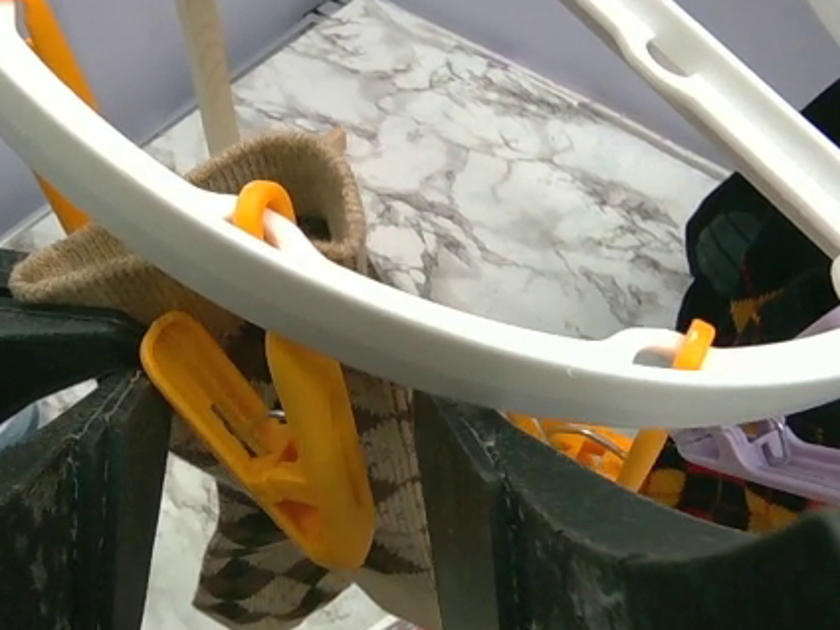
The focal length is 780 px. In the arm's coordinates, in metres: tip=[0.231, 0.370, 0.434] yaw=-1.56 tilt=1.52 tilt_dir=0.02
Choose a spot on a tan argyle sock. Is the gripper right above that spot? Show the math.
Tan argyle sock: pixel (98, 264)
Going straight down, the gripper lands at: (286, 382)
Gap right in the picture ≈ -0.028 m
Gap up in the picture ≈ 0.004 m
Picture right, in the arm's axes = (cos(yaw), sin(yaw)) = (cos(-1.56), sin(-1.56)) = (0.011, -1.000)
Picture up, in the arm's axes = (-sin(yaw), cos(yaw)) = (1.000, 0.011)
Move = gap right · picture right + gap up · picture up = -0.028 · (0.011, -1.000) + 0.004 · (1.000, 0.011) = (0.004, 0.028) m
Target = tip + move = (0.231, 0.370) + (0.004, 0.028) = (0.235, 0.398) m
Distance to move = √(0.004² + 0.028²) = 0.028 m
Lined up (within 0.02 m)? 0.028 ≥ 0.02, so no
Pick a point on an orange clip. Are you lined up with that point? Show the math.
Orange clip: pixel (296, 454)
Going straight down, the gripper lands at: (286, 382)
Gap right in the picture ≈ 0.002 m
Gap up in the picture ≈ -0.013 m
Picture right, in the arm's axes = (cos(yaw), sin(yaw)) = (cos(-1.56), sin(-1.56)) = (0.011, -1.000)
Picture up, in the arm's axes = (-sin(yaw), cos(yaw)) = (1.000, 0.011)
Move = gap right · picture right + gap up · picture up = 0.002 · (0.011, -1.000) + (-0.013) · (1.000, 0.011) = (-0.013, -0.002) m
Target = tip + move = (0.231, 0.370) + (-0.013, -0.002) = (0.218, 0.368) m
Distance to move = √((-0.013)² + (-0.002)²) = 0.013 m
Lined up (within 0.02 m)? 0.013 < 0.02, so yes
